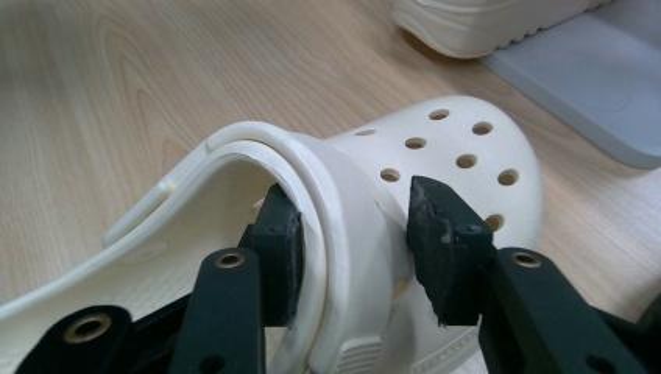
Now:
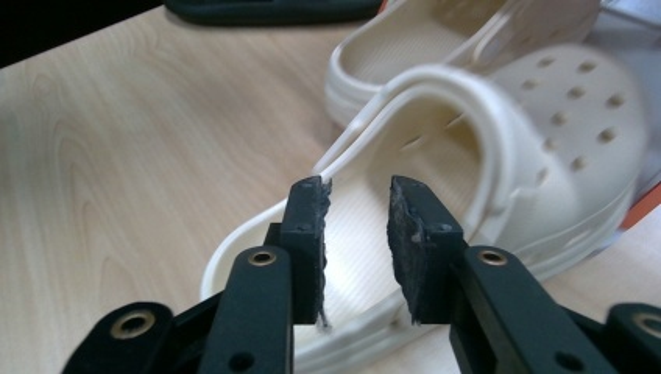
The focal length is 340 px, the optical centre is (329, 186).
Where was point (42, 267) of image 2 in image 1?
[100, 144]
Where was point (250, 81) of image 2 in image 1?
out of view
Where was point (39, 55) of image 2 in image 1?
out of view
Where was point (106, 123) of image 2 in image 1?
[154, 21]
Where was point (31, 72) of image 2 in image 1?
out of view
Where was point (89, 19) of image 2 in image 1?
out of view
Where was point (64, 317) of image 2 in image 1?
[128, 189]
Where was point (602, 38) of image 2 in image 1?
out of view
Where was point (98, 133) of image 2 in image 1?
[146, 29]
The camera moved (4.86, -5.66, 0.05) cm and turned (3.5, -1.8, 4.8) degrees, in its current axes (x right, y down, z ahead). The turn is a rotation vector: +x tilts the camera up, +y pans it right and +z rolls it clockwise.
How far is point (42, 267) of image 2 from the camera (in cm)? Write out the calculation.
Same point in image 1: (100, 144)
Lens distortion: small
With the camera's turn undone = (100, 144) rotated by (-3.5, 1.8, -4.8) degrees = (114, 184)
Shift in y = 184 - 267 = -83 px
Pixels from centre = 184 - 186 = -2 px
Depth = (focal length * move down - pixels from centre * move ahead) / shift = (340 * (-5.66) - (-2) * 0.05) / (-83) = (-1924.4 - (-0.1)) / (-83) = -1924.3 / (-83) = 23.2 cm
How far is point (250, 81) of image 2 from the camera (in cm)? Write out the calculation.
Same point in image 1: out of view, so can't triangulate
Estimated depth ~ 32.6 cm
